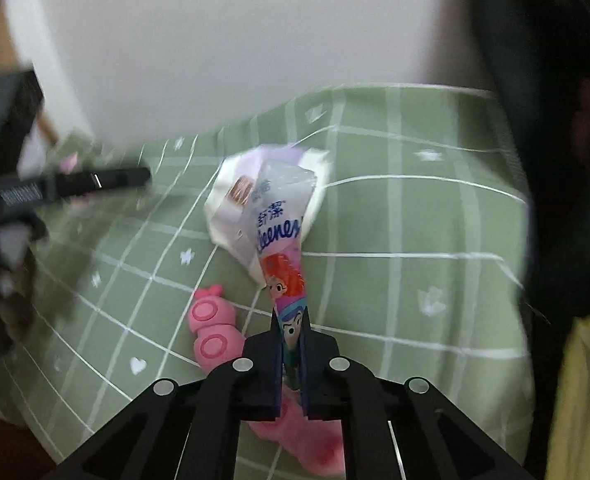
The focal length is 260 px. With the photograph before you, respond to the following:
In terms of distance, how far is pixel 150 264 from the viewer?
0.646 feet

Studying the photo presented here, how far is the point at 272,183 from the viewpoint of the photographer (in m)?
0.097

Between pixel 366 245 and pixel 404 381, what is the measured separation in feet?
0.271

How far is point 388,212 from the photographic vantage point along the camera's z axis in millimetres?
140

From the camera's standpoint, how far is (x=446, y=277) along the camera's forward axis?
115 mm

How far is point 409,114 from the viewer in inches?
6.44

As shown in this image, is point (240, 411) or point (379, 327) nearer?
point (240, 411)

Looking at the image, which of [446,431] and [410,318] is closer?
[446,431]

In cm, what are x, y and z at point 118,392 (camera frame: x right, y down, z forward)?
(-13.2, 11.3, 13.2)

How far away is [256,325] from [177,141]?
0.254 m

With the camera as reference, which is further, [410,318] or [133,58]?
[133,58]

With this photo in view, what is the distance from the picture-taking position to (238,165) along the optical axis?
18.6 cm

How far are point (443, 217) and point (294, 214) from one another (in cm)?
8.5

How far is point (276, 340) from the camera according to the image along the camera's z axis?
94mm

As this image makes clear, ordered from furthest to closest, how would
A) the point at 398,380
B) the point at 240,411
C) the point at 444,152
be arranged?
the point at 444,152
the point at 398,380
the point at 240,411

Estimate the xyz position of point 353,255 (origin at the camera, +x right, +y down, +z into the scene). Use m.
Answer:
(0.036, 0.009, 0.153)

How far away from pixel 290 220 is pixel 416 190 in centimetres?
8.5

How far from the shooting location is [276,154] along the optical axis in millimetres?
176

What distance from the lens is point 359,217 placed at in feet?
0.491

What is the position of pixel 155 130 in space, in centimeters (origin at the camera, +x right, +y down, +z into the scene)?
(-18.4, -14.8, 28.4)

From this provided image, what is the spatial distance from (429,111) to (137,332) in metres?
0.278

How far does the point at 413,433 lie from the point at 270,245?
8.1 cm

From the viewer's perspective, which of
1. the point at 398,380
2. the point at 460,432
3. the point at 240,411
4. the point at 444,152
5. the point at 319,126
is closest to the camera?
the point at 460,432
